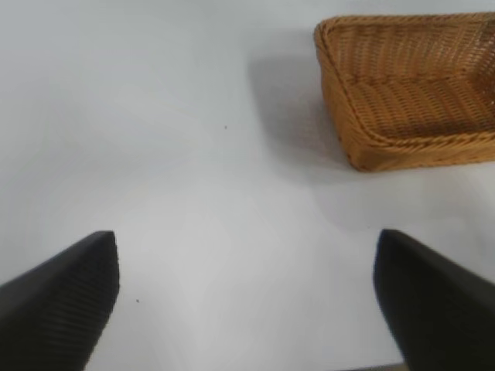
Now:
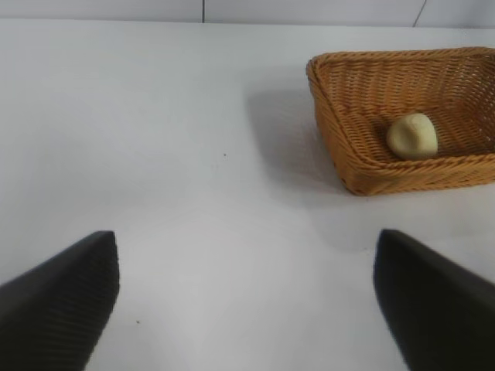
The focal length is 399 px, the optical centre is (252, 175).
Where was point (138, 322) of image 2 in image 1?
[137, 301]
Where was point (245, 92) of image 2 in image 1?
[247, 58]
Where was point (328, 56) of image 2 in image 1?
[337, 19]
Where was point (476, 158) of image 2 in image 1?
[489, 135]
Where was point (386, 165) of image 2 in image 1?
[394, 142]
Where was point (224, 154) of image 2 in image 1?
[225, 126]
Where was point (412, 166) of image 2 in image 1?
[422, 143]
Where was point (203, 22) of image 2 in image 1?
out of view
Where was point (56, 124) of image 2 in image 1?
[48, 90]
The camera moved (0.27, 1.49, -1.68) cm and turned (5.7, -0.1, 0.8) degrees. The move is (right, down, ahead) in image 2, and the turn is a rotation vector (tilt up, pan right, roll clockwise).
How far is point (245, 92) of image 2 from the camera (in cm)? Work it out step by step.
In image 1: (247, 58)
Lens distortion: small
Corrected for the turn = (247, 58) rotated by (-5.7, 0.1, -0.8) degrees = (246, 100)
Shift in y = 100 - 92 = 8 px, too small to triangulate
Depth by eye ~ 56.9 cm
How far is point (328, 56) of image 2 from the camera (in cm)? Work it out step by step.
In image 1: (337, 19)
Lens distortion: small
Corrected for the turn = (337, 19) rotated by (-5.7, 0.1, -0.8) degrees = (333, 62)
Shift in y = 62 - 56 = 6 px, too small to triangulate
Depth by eye ~ 48.8 cm
